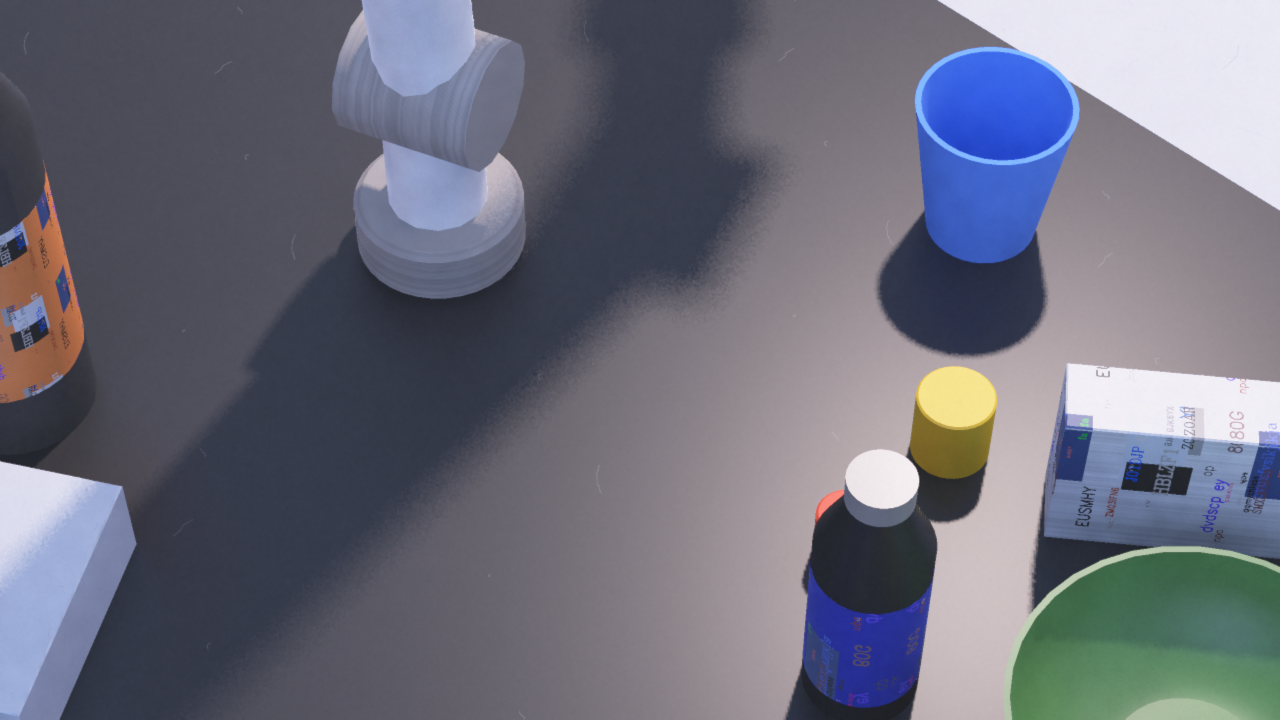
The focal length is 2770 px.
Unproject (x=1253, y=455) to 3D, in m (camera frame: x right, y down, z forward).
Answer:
(0.273, 0.042, 1.232)

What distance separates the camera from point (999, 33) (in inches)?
93.96

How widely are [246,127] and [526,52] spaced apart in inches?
6.17

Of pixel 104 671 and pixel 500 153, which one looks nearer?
pixel 104 671

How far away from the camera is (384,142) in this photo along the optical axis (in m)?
1.346

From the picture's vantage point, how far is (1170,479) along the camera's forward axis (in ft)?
4.109

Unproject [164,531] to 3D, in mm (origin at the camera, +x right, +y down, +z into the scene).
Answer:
(-223, 80, 1300)

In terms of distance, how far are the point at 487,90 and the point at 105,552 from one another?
277 millimetres

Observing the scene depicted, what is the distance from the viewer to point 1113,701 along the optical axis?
48.65 inches

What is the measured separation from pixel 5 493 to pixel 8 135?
0.170m

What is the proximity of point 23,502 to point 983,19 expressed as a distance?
1331 millimetres

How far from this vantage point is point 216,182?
56.67 inches

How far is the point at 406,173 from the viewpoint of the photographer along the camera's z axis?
1345 mm

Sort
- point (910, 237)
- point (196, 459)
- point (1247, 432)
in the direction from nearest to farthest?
point (1247, 432), point (196, 459), point (910, 237)

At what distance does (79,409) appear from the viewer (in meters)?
1.333

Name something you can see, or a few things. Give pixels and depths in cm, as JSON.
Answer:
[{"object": "cylinder", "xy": [953, 422], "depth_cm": 129.0}]

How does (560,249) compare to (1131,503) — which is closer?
(1131,503)

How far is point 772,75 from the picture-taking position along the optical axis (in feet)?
4.883
